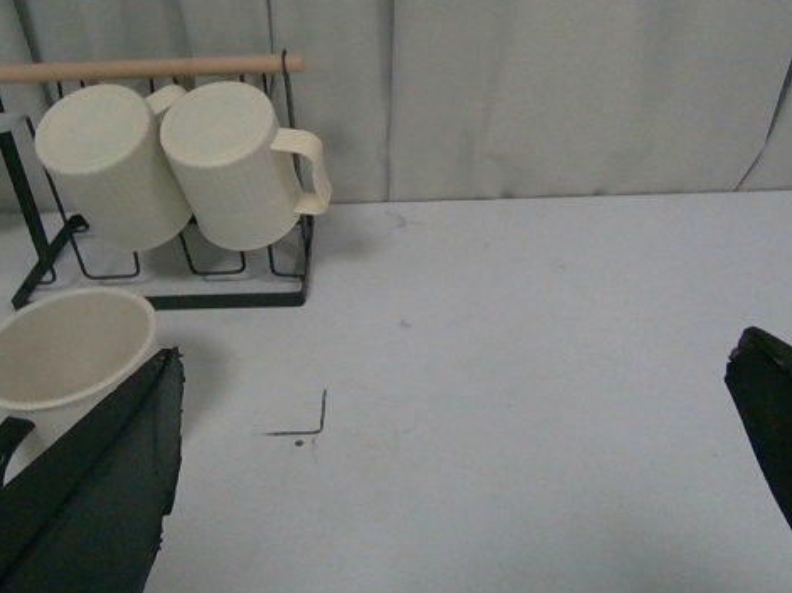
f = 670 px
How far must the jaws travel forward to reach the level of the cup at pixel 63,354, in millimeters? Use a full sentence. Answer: Along where the gripper points, the separation between its tips and the cup at pixel 63,354 is 226 millimeters.
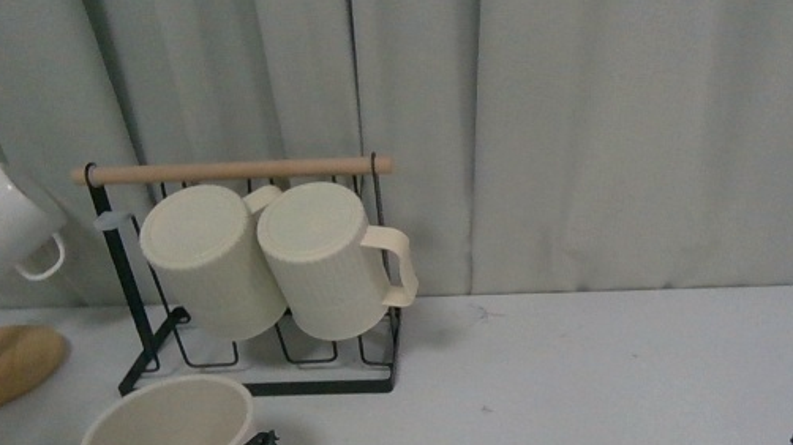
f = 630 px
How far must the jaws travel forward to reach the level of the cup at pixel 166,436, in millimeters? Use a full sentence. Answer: Along where the gripper points, the separation between its tips and the cup at pixel 166,436 is 227 millimeters.
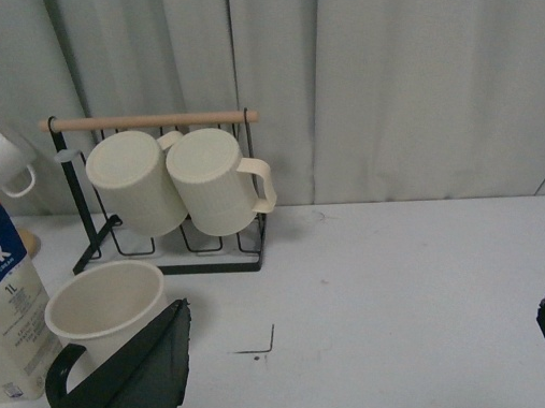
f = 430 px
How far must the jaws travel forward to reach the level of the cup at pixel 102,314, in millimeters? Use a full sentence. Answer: Along where the gripper points, the separation between its tips and the cup at pixel 102,314 is 221 millimeters.
